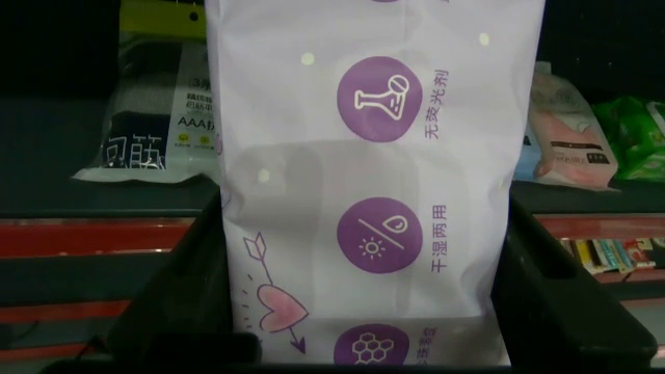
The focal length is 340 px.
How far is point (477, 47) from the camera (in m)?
0.08
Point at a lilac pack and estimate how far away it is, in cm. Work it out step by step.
Location: (370, 88)
Opposite edges: (223, 182), (509, 182)
Apparent span = 509 - 223 = 286 px
True span ≈ 7.2 cm
Distance = focal length · true span / apparent span = 340 · 7.2 / 286 = 8.6 cm
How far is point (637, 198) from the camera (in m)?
0.46
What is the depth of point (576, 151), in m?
0.43
